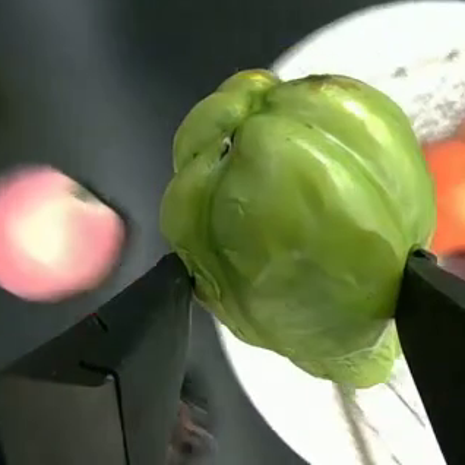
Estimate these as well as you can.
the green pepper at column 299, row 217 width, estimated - 0.052 meters
